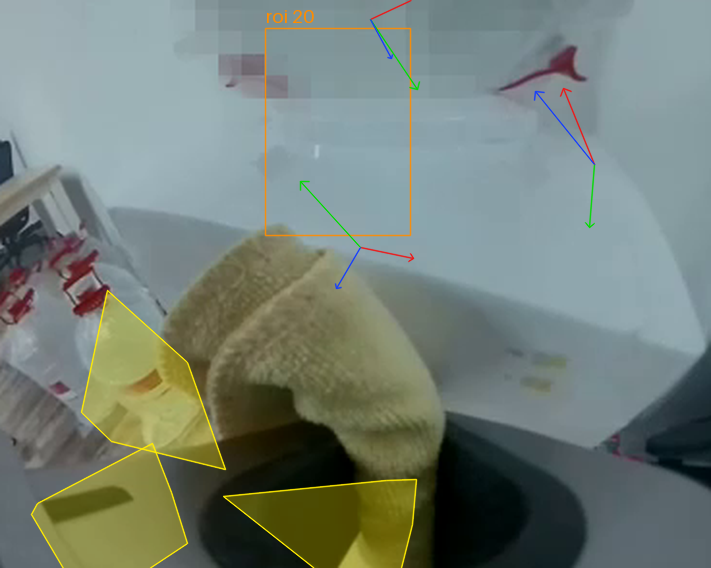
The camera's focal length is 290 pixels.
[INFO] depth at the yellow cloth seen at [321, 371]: 7.5 centimetres
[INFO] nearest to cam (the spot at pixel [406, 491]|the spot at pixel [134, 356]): The spot at pixel [406, 491]
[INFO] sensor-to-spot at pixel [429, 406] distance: 7.9 centimetres
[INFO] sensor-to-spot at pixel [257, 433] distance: 8.7 centimetres
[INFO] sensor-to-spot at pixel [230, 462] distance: 7.0 centimetres
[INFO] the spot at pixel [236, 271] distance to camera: 8.2 centimetres
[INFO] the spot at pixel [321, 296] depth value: 7.8 centimetres
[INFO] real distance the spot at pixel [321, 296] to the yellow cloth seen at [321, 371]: 2.0 centimetres
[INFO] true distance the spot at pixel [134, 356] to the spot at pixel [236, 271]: 89.0 centimetres
